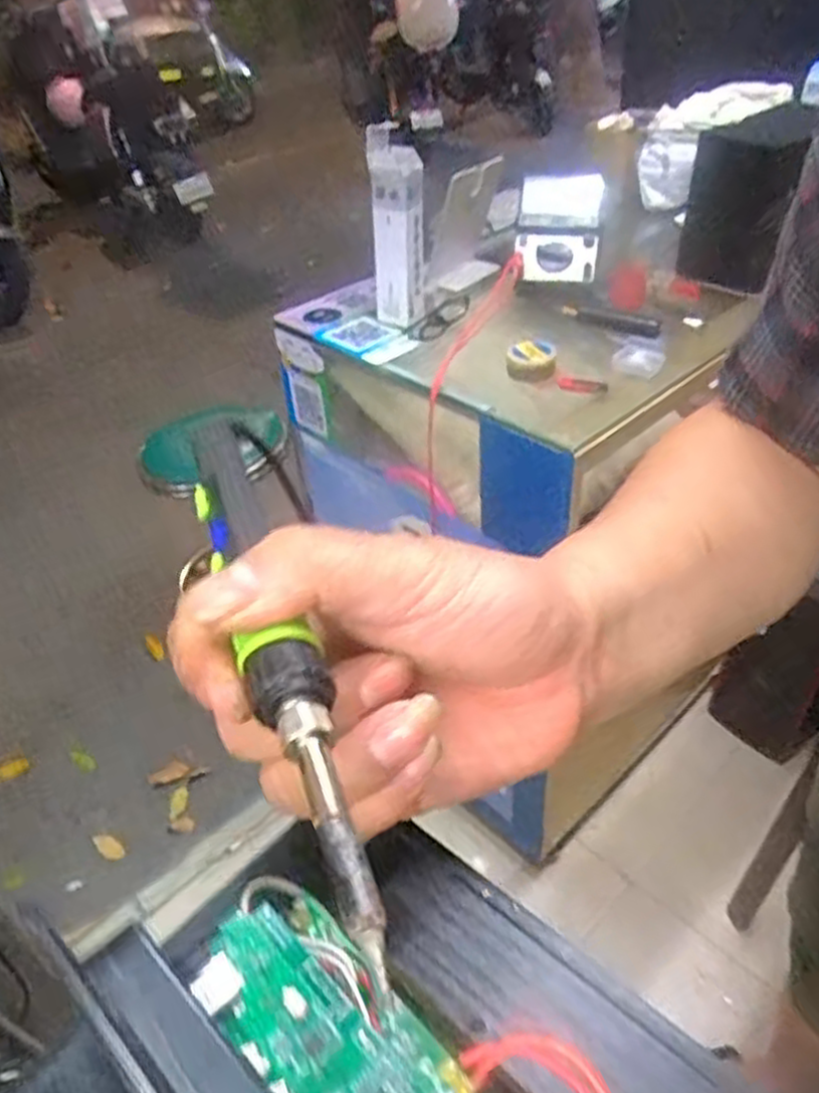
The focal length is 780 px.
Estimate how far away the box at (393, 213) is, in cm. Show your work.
Edge pixels: (389, 121), (403, 330)
Real size ≈ 25.4 cm
Size in the image = √((403 - 389)² + (330 - 121)²) = 209 px
Distance = focal length × real size / size in the image = 780 × 25.4 / 209 = 94.8 cm
